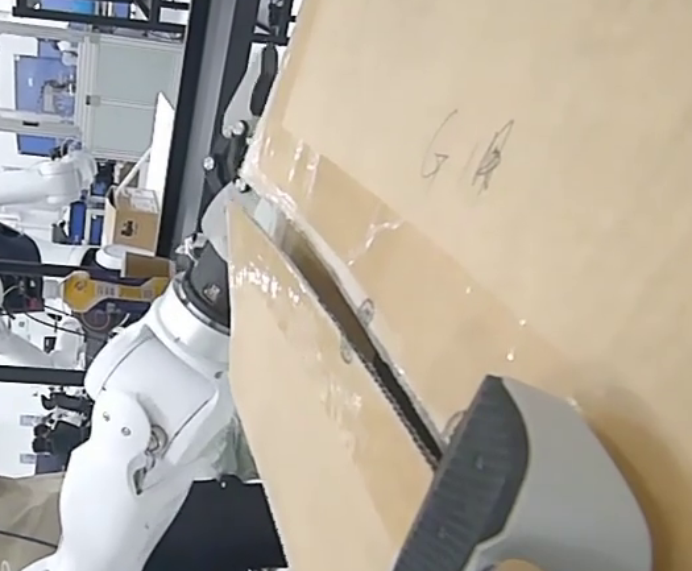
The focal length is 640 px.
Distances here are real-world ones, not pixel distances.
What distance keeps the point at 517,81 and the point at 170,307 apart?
1.060 ft

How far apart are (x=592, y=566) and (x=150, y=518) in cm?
44.0

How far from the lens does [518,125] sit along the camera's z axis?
0.466ft

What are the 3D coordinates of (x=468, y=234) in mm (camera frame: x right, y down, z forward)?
(26, -10, 150)

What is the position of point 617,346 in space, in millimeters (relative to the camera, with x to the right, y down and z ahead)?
(41, 10, 108)

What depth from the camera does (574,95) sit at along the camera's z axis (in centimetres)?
12.9

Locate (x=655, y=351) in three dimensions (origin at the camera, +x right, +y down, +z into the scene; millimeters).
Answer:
(44, 10, 103)

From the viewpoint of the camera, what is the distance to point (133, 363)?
1.425ft

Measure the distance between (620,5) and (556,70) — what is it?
0.015 m

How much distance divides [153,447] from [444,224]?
34.5 cm

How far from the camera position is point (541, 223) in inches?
5.11

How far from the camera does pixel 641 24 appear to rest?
0.119 meters

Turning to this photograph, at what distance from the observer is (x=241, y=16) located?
686mm

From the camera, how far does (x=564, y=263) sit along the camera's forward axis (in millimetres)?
122

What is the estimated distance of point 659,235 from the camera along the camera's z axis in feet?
0.348

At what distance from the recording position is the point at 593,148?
0.400ft
